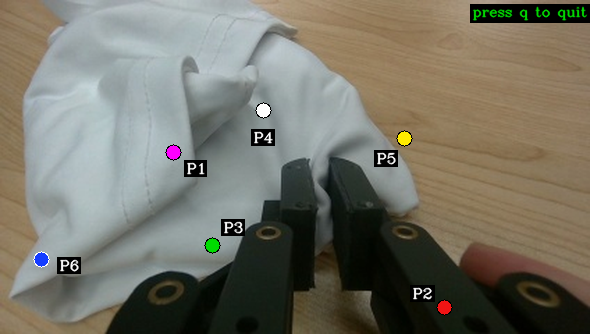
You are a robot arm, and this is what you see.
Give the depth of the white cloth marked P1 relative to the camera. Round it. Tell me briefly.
Somewhere near 0.07 m.
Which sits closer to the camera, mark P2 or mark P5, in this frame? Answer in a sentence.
The nearer one is mark P2.
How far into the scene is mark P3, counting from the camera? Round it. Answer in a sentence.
I'd say 0.09 m.
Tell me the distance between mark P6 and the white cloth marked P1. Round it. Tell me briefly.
Close to 0.05 m.
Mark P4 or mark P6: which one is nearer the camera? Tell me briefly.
Mark P6, it seems.
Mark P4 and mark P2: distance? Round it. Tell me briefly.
Roughly 0.08 m.
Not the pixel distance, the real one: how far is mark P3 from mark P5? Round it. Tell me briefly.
roughly 0.09 m
